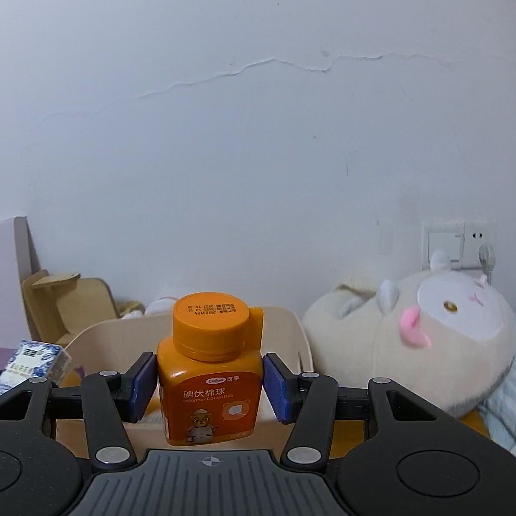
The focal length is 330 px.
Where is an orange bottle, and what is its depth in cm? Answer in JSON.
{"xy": [210, 360], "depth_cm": 12.5}
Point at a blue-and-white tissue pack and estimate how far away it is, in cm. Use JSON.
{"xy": [34, 358], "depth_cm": 21.3}
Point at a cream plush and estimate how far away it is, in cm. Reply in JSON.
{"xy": [439, 333], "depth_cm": 26.3}
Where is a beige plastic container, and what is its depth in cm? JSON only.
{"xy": [109, 345], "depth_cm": 45.3}
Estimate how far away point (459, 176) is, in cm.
41.2
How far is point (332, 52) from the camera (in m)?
0.388
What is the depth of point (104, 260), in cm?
61.8
